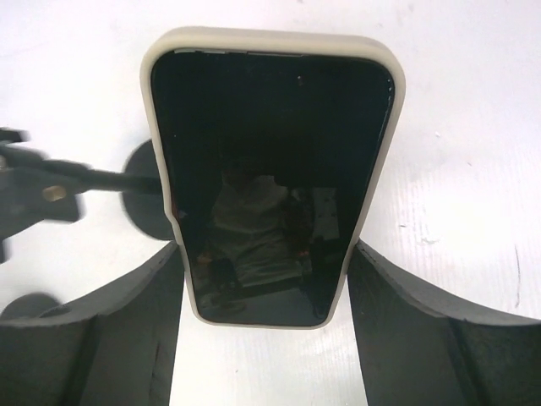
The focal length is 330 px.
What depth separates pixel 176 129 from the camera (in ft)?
0.320

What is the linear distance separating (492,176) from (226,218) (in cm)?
25.1

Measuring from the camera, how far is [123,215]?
0.369 metres

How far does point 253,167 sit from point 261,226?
0.025 meters

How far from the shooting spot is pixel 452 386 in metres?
0.065

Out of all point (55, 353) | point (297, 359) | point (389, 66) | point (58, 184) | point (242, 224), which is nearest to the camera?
point (55, 353)

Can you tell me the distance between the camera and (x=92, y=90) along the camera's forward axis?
15.12 inches

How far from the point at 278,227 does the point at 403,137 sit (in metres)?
0.215

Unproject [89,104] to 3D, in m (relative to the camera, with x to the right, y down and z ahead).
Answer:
(-0.215, -0.121, 0.385)

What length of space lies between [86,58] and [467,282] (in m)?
0.465

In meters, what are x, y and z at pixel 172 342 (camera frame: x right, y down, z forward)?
(-0.035, 0.048, 0.117)

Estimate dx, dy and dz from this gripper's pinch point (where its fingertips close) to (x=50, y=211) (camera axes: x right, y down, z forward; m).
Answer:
(-0.117, -0.015, 0.026)

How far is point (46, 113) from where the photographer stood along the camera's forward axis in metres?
0.403

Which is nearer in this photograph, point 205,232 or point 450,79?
point 205,232

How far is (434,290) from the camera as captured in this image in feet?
0.285

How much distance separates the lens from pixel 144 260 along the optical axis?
0.361 meters

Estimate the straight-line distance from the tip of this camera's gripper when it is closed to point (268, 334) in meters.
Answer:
0.202

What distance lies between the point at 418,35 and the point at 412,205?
150 mm

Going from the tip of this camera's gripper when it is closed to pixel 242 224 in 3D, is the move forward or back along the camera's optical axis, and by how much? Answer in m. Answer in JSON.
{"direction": "back", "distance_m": 0.029}

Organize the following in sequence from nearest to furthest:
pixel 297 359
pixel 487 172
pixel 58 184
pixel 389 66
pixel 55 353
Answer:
pixel 55 353 < pixel 389 66 < pixel 58 184 < pixel 487 172 < pixel 297 359

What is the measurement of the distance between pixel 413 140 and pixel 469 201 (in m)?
0.069

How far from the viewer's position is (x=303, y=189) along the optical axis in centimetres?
11.0

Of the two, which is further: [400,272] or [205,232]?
[205,232]

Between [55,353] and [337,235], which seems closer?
[55,353]

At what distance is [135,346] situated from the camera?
0.283 ft

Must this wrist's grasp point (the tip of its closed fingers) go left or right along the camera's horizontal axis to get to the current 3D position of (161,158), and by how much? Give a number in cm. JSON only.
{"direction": "left", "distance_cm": 3.3}

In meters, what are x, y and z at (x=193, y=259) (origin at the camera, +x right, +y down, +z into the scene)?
(-0.031, 0.021, 0.132)
